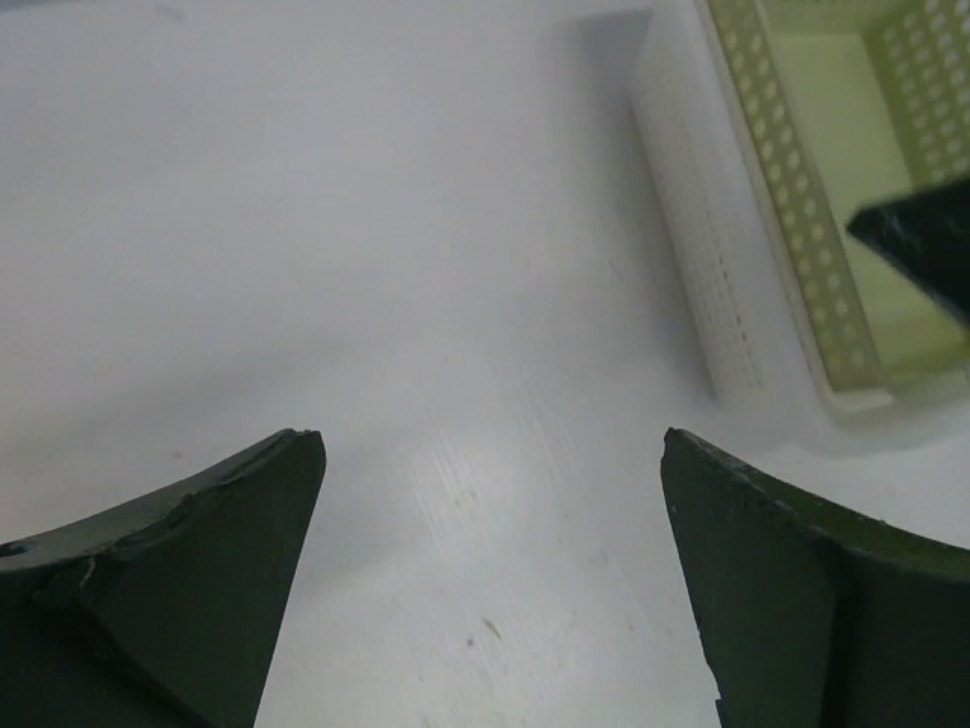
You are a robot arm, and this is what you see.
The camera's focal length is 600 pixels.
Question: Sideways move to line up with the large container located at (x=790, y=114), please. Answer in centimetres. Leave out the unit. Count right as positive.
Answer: +16.9

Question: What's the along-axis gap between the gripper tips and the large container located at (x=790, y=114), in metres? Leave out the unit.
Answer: 0.244

